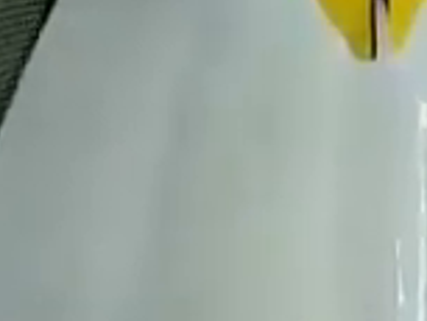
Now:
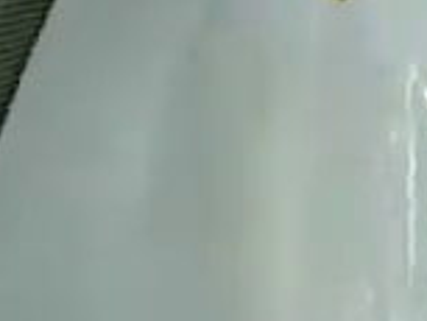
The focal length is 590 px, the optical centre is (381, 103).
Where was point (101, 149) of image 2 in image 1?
[100, 171]
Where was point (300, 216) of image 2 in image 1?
[304, 246]
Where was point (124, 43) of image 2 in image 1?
[125, 59]
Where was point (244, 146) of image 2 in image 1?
[248, 172]
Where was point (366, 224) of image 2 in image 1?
[373, 256]
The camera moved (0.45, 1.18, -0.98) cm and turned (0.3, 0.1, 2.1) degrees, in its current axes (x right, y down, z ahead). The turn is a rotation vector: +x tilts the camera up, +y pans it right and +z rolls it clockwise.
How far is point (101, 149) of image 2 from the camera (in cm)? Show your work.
Match in image 1: (100, 171)
Lens distortion: too large to triangulate
Estimated depth ≈ 20.3 cm
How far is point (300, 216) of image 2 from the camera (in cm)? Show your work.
Match in image 1: (304, 246)
Lens distortion: too large to triangulate
Estimated depth ≈ 22.4 cm
